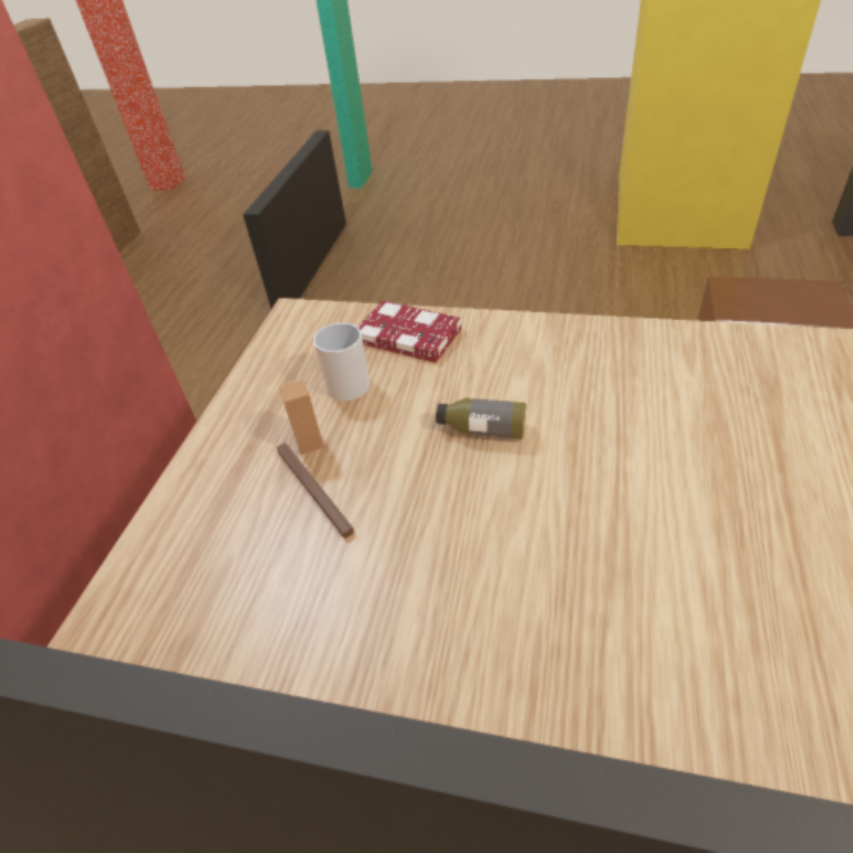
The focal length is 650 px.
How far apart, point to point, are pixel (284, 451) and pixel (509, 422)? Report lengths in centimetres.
About 31.7 centimetres.
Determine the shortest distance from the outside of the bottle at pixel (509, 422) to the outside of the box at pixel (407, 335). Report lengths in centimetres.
About 13.0 centimetres.
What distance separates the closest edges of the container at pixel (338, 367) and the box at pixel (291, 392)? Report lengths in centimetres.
About 7.0 centimetres.
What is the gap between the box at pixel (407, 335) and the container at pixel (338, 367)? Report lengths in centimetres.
About 6.5 centimetres.
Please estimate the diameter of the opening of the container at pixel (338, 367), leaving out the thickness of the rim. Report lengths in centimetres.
About 6.7 centimetres.
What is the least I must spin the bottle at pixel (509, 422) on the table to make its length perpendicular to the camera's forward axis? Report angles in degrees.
About 12°.
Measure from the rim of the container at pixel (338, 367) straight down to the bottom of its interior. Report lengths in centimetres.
About 9.3 centimetres.
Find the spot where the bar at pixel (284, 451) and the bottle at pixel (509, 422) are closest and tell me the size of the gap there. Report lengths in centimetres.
About 18.3 centimetres.
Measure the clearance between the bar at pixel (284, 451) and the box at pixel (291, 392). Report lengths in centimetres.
About 0.8 centimetres.
